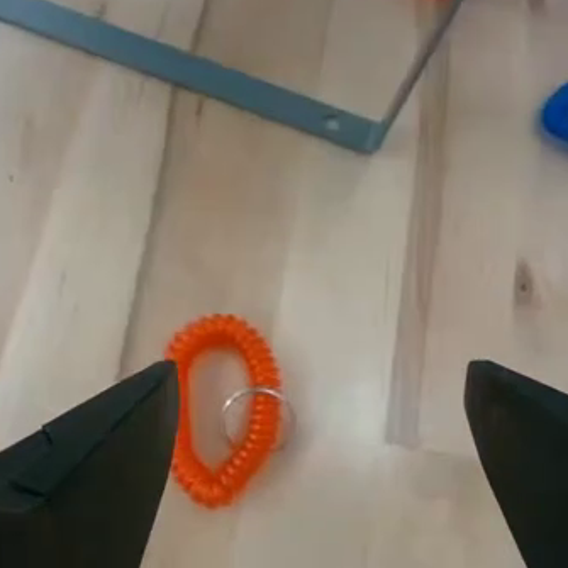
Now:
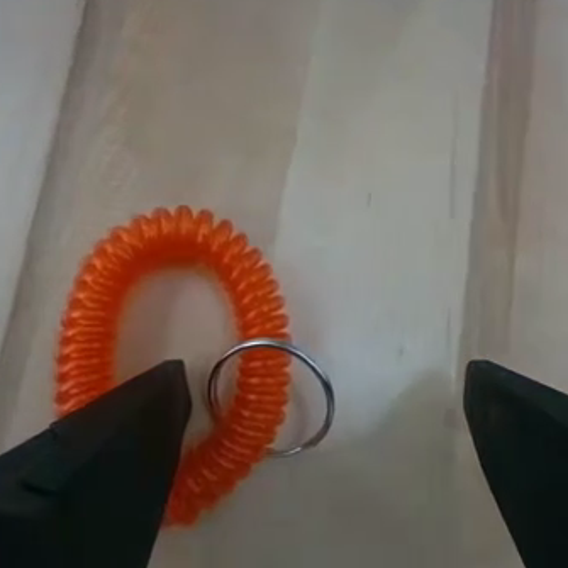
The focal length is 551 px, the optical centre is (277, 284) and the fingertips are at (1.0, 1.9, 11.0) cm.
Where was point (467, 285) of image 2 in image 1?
[394, 357]
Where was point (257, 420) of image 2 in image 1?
[259, 440]
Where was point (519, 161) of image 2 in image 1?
[431, 275]
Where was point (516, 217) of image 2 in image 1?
[428, 308]
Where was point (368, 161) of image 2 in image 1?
[332, 280]
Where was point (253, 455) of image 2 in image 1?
[257, 462]
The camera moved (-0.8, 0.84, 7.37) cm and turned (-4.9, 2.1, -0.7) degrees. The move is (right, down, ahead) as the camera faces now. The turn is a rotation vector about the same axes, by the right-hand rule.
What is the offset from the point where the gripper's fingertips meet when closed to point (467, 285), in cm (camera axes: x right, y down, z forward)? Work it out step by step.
Same point in image 1: (394, 357)
Lens distortion: small
Corrected for the turn = (394, 357) rotated by (4.9, -2.1, 0.7) degrees = (372, 310)
Disparity in x = 372 - 467 = -95 px
Pixels from centre = 372 - 277 = 95 px
Depth = (focal length * move right - pixels from centre * move ahead) / disparity = (551 * (-0.8) - 95 * 7.37) / (-95) = (-440.8 - 700.15) / (-95) = -1140.95 / (-95) = 12.0 cm
Right of the camera = (x - centre x) * depth / focal length = (467 - 277) * 12.0 / 551 = 4.1 cm
Down from the camera = (y - centre y) * depth / focal length = (285 - 284) * 12.0 / 551 = 0.0 cm
From the fingertips = (right, down, depth) - fingertips = (4.1, 0.0, 12.0) - (1.0, 1.9, 11.0) = (3.1, -1.9, 1.0) cm
If I closed now, would that point be between the fingertips? no
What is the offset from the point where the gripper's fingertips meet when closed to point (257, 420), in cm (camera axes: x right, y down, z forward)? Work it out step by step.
Same point in image 1: (259, 440)
Lens distortion: small
Corrected for the turn = (259, 440) rotated by (4.9, -2.1, 0.7) degrees = (238, 390)
Disparity in y = 390 - 420 = -30 px
Pixels from centre = 390 - 284 = 106 px
Depth = (focal length * move down - pixels from centre * move ahead) / disparity = (551 * 0.84 - 106 * 7.37) / (-30) = (462.84 - 781.22) / (-30) = -318.38 / (-30) = 10.6 cm
Right of the camera = (x - centre x) * depth / focal length = (257 - 277) * 10.6 / 551 = -0.4 cm
Down from the camera = (y - centre y) * depth / focal length = (420 - 284) * 10.6 / 551 = 2.6 cm
From the fingertips = (right, down, depth) - fingertips = (-0.4, 2.6, 10.6) - (1.0, 1.9, 11.0) = (-1.4, 0.7, -0.4) cm
If I closed now, would that point be between the fingertips? yes
